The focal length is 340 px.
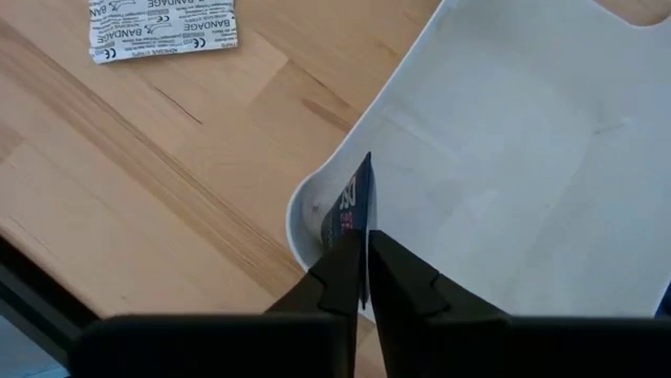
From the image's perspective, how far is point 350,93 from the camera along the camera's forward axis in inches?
8.48

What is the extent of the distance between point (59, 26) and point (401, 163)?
22.9 centimetres

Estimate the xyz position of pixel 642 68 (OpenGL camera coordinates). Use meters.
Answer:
(0.200, 0.077, -0.219)

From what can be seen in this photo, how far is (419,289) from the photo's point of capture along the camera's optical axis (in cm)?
6.8

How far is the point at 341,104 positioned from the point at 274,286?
11.8cm

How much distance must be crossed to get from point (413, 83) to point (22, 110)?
0.788 feet

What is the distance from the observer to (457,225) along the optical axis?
0.21 metres

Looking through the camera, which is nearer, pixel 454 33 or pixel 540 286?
pixel 540 286

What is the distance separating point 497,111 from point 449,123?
0.03 m

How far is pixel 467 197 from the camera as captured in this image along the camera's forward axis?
21.1 centimetres

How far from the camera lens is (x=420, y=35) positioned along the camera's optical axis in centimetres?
22.1

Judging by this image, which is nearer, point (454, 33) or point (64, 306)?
point (64, 306)

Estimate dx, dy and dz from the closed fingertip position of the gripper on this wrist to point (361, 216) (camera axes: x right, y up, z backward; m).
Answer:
(-0.002, 0.009, 0.001)

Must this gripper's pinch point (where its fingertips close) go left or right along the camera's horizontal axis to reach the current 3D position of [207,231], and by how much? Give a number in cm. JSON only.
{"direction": "left", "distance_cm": 8.6}

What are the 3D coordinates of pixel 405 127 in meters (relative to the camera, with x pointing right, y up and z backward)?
(0.045, 0.038, -0.213)

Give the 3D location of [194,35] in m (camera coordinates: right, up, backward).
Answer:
(-0.088, 0.096, -0.213)

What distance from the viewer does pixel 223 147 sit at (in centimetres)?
20.8

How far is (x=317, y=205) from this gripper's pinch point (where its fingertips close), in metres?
0.10

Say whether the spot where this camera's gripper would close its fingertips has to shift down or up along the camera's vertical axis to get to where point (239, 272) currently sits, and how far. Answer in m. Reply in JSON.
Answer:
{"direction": "down", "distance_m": 0.031}

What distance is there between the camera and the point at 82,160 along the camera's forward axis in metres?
0.20

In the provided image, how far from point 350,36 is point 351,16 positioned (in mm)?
14

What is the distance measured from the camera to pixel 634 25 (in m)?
0.23

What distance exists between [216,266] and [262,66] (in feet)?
0.41

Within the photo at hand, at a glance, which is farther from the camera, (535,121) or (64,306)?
(535,121)

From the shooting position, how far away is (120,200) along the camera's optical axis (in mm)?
201
